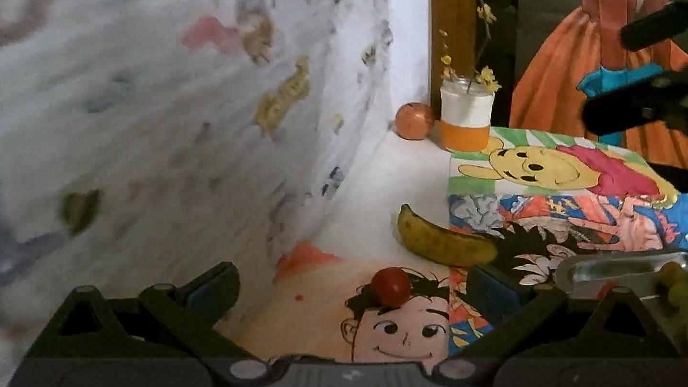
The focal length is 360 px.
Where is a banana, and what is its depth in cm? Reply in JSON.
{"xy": [436, 244], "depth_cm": 30.3}
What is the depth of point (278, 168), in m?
0.220
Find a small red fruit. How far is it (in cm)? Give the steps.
Pixel: (390, 285)
Edge pixels: (381, 269), (403, 304)
Span in the image = sqrt((403 - 381)**2 + (304 - 269)**2) = 41 px
Real span ~ 3.2 cm
Distance from the camera = focal length * real span / span in the image = 360 * 3.2 / 41 = 28.1 cm
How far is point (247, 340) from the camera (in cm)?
22.5
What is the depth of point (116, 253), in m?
0.110
